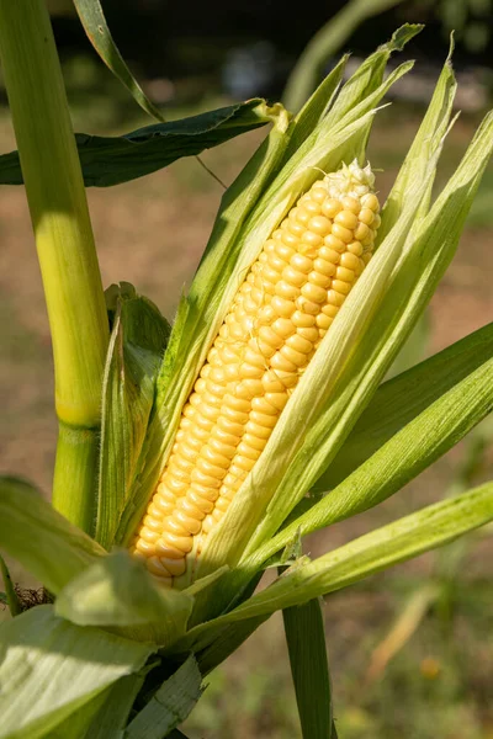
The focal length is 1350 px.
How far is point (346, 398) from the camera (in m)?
0.539
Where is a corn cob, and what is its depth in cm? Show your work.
Position in the image: (258, 362)
Edge pixels: (150, 569), (358, 166)
Span in pixels = √((358 - 150)² + (569 - 166)²) = 454 px
True span ≈ 17.8 cm
Depth = focal length · true span / span in pixels = 1350 · 17.8 / 454 = 52.9 cm
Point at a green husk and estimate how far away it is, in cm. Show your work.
Position in the image: (127, 399)
Edge pixels: (107, 547), (132, 286)
Span in pixels = √((132 - 107)² + (547 - 286)²) = 262 px
True span ≈ 10.2 cm
Depth = focal length · true span / span in pixels = 1350 · 10.2 / 262 = 52.6 cm
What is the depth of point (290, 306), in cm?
52.8
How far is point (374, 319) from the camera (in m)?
0.546
